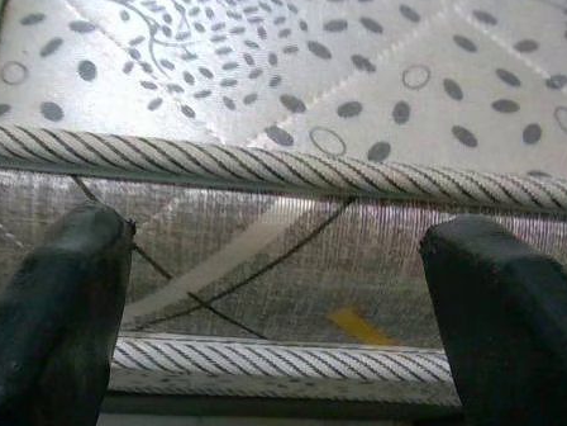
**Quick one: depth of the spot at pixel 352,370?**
6.8 inches

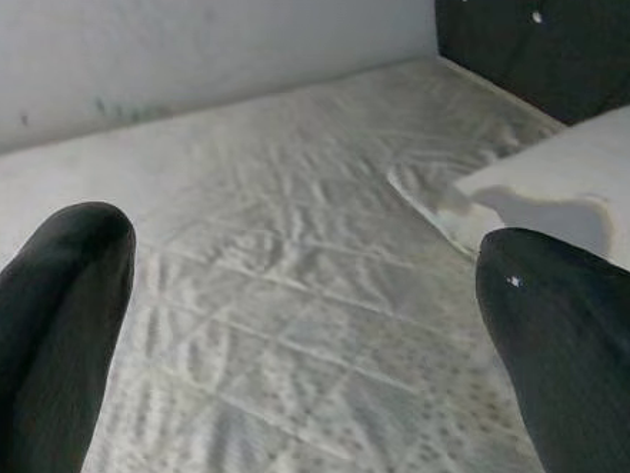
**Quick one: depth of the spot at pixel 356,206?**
35.9 inches

